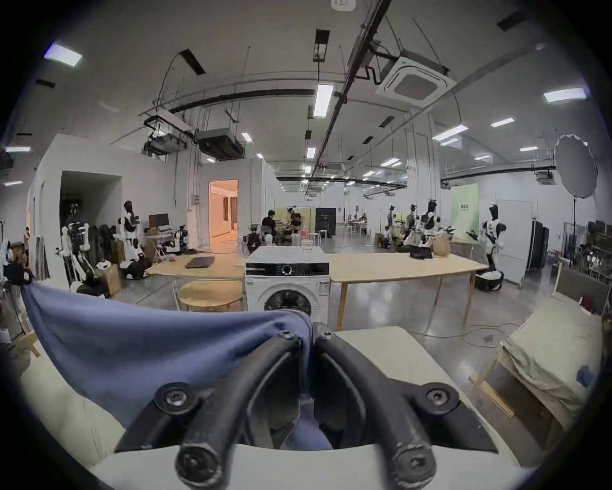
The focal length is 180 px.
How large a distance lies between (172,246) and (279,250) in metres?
3.008

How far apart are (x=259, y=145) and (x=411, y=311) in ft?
29.205

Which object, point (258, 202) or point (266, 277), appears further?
point (258, 202)

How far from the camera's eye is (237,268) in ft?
4.568

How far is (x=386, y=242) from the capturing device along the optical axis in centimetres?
591.0

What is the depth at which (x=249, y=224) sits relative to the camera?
5958mm

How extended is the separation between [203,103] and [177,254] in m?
3.313

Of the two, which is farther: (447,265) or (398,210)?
(398,210)

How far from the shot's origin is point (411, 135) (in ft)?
16.438

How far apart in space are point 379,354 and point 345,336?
0.197 m

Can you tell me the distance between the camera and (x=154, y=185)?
4.044 m

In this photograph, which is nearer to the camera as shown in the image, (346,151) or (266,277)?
(266,277)

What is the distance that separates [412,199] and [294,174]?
17.413ft

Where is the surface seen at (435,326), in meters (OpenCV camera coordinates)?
(1.494, 0.945, 1.610)

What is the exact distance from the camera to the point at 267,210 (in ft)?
22.261

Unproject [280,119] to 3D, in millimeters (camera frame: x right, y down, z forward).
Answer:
(-1033, -5134, 6214)

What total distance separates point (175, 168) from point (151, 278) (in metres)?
3.960

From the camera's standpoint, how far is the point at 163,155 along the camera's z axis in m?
4.377

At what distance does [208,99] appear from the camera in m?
2.627

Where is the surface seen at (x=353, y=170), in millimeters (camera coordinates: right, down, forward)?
(2227, -3526, 7944)

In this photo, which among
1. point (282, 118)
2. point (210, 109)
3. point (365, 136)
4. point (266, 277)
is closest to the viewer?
point (266, 277)

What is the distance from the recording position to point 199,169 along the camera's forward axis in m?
5.323

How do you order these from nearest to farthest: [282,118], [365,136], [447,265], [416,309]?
1. [447,265]
2. [416,309]
3. [282,118]
4. [365,136]
